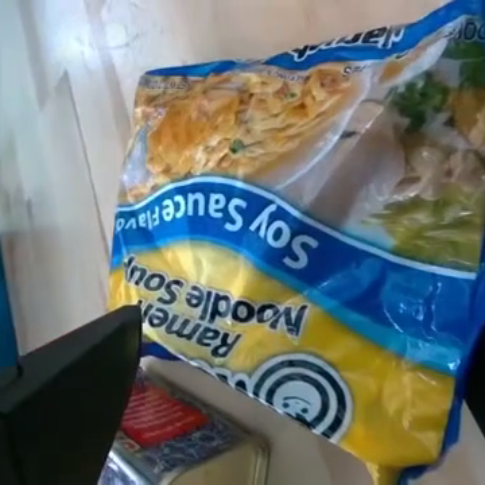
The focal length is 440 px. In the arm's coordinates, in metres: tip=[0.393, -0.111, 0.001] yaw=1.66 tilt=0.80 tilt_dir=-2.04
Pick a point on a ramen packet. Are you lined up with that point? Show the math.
Ramen packet: at (314, 243)
Spot straight below the gripper: (297, 323)
Offset right in the picture ≈ 0.015 m
Offset up in the picture ≈ 0.019 m
Picture right, in the arm's axes = (cos(yaw), sin(yaw)) = (cos(1.66), sin(1.66)) = (-0.089, 0.996)
Picture up, in the arm's axes = (-sin(yaw), cos(yaw)) = (-0.996, -0.089)
Move = offset right · picture right + offset up · picture up = 0.015 · (-0.089, 0.996) + 0.019 · (-0.996, -0.089) = (-0.020, 0.013) m
Target = tip + move = (0.393, -0.111) + (-0.020, 0.013) = (0.373, -0.098) m
Distance to move = √((-0.020)² + 0.013²) = 0.024 m
Lined up (within 0.02 m)? 0.024 ≥ 0.02, so no
